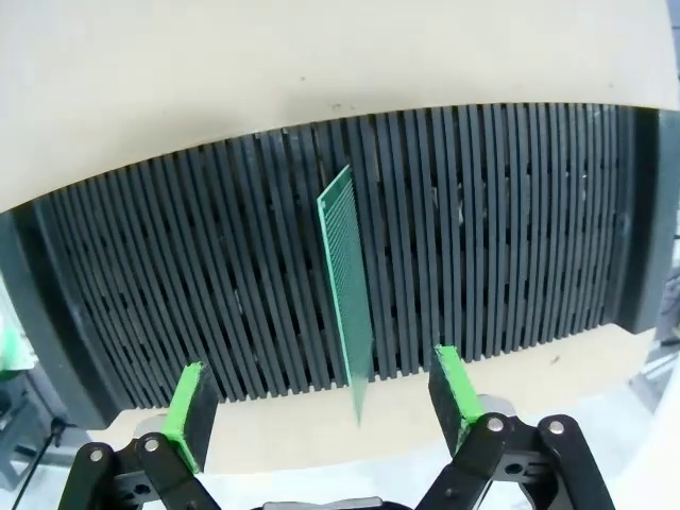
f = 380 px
**Question:** What is the depth value of the spot at (62, 115)?
A. 0.19m
B. 0.30m
**Answer:** A.

**Question:** What is the direct line distance between the rack at (499, 235) and the spot at (445, 164)?
A. 0.04m
B. 0.06m
**Answer:** B.

**Question:** What's the camera depth reading for the rack at (499, 235)?
A. 0.48m
B. 0.23m
**Answer:** B.

**Question:** Give the depth of the spot at (299, 304) relative to the camera.
A. 0.23m
B. 0.13m
**Answer:** A.

**Question:** Is the spot at (95, 162) less than 0.17m away from where the picture was taken?
A. Yes
B. No
**Answer:** B.

**Question:** Q: distance between the spot at (228, 18) and the spot at (558, 77)?
A. 1.34m
B. 0.21m
C. 0.39m
D. 0.73m
**Answer:** B.

**Question:** Let me know the depth of the spot at (384, 188).
A. 0.21m
B. 0.61m
C. 0.30m
D. 0.43m
**Answer:** A.

